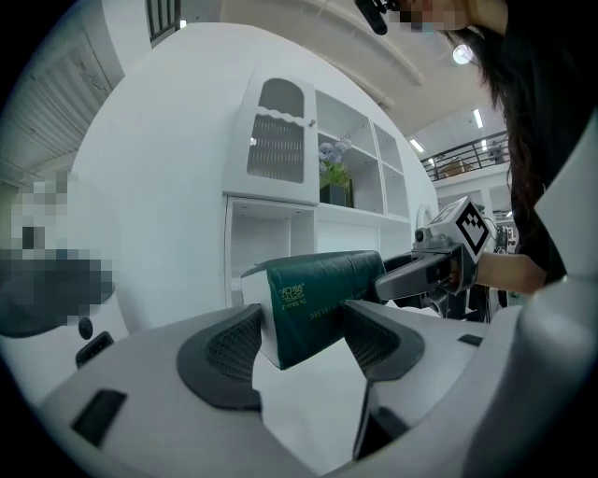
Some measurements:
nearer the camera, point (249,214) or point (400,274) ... point (400,274)
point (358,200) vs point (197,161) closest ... point (197,161)
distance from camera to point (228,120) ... 0.59 m
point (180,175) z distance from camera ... 0.50 m
